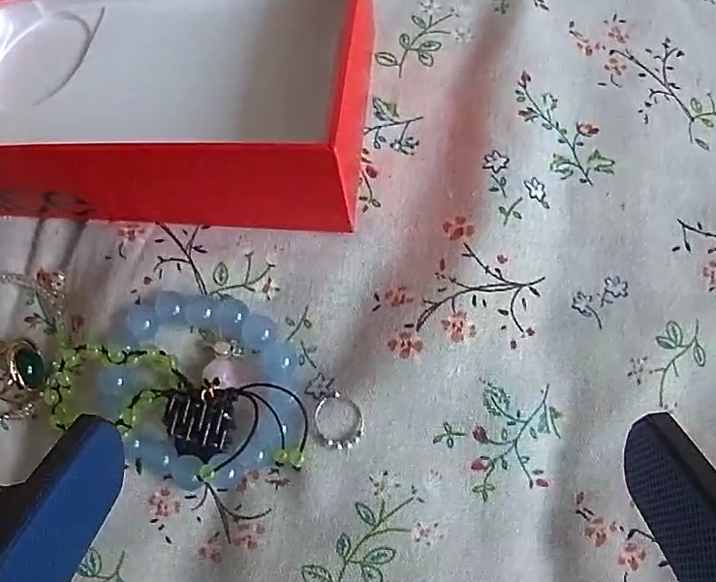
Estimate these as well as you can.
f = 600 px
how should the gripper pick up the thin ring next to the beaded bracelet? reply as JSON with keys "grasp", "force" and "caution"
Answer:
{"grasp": "pinch the band from opposite sides with the fingertips", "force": "light", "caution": "avoid snagging the cloth or the nearby beads and cords"}
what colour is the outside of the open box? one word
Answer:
Red
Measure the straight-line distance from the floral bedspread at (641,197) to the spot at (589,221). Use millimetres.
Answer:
26
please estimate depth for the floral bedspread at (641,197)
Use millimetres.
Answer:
214
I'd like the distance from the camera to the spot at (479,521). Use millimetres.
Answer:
180
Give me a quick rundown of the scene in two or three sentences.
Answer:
A small pile of jewelry, including a pale blue beaded bracelet, a green beaded strand on dark cord and a silver-coloured ring, sits on a floral-print cloth. An open box with a white interior is behind it at the upper left. The two gripper fingers show at the bottom left and right edges.
